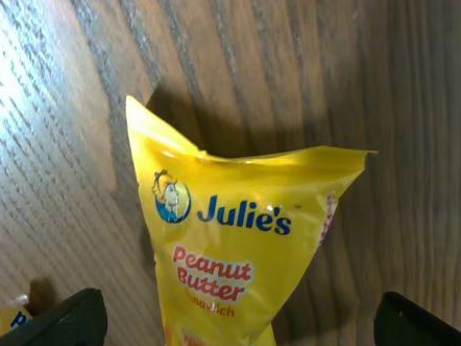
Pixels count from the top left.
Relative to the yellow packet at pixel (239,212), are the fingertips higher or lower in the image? Lower
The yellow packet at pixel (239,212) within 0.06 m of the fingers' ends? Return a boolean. True
